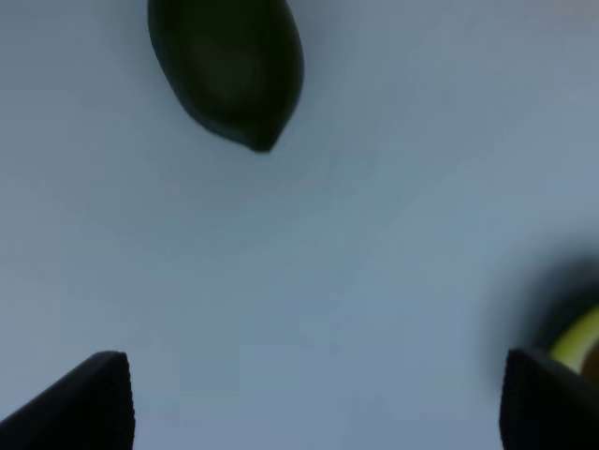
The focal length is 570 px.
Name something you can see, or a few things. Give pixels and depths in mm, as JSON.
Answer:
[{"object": "lime", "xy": [225, 69], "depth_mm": 225}]

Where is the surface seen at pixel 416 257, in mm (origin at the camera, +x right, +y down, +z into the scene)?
(58, 15, 296)

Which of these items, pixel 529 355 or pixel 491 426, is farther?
pixel 491 426

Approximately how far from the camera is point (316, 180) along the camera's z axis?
28.5 centimetres

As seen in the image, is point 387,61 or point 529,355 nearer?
point 529,355

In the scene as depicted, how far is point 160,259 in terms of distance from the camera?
28.6 cm

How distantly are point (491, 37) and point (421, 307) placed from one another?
0.140 m

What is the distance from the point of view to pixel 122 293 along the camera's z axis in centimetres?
28.7

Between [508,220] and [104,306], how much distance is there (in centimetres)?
21.1

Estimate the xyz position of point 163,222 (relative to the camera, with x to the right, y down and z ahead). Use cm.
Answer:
(-7.0, -0.3, 28.3)

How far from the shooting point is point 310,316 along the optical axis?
0.297 metres

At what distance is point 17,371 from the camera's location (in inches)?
11.42

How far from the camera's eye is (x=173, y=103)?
0.273 meters

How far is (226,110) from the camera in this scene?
0.232 metres

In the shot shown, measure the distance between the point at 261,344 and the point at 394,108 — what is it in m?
0.139

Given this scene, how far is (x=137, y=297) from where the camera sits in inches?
11.35

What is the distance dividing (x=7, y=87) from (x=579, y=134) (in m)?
0.280
